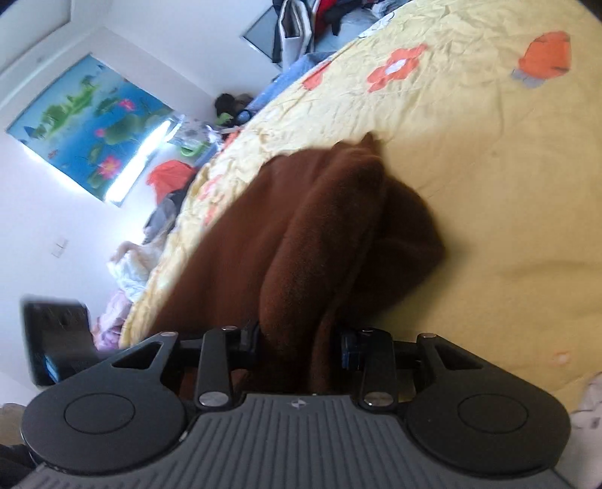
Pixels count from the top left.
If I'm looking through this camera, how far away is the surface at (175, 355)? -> 76 millimetres.
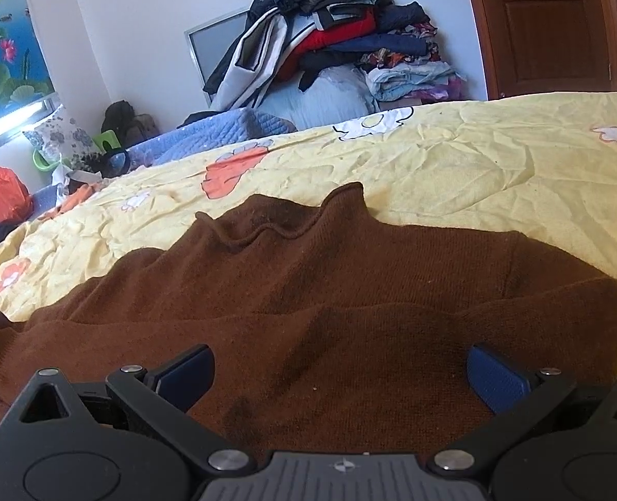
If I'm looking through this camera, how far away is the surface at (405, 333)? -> 153 millimetres.
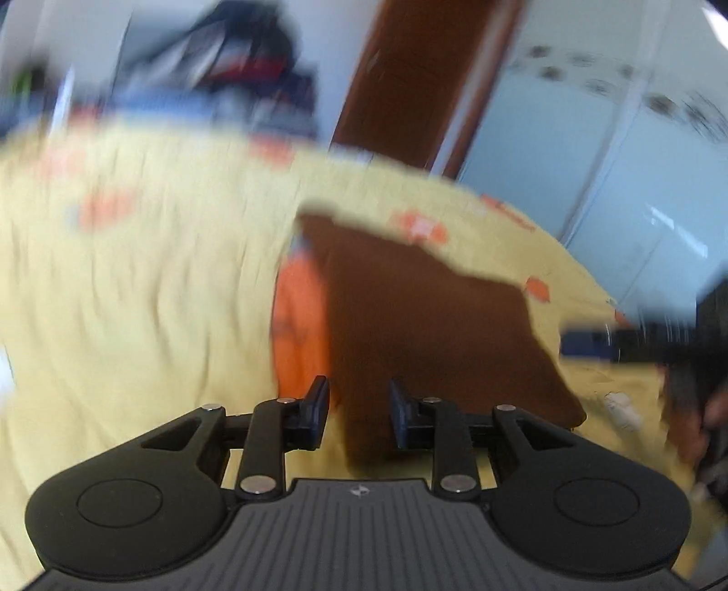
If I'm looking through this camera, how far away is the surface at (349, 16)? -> 1773 millimetres.
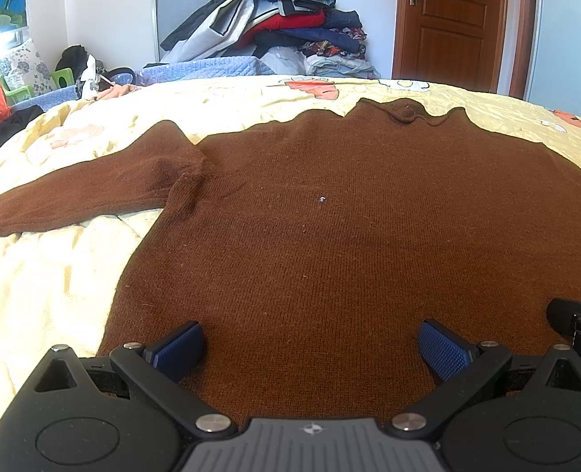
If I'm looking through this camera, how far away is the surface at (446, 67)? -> 2071 millimetres.
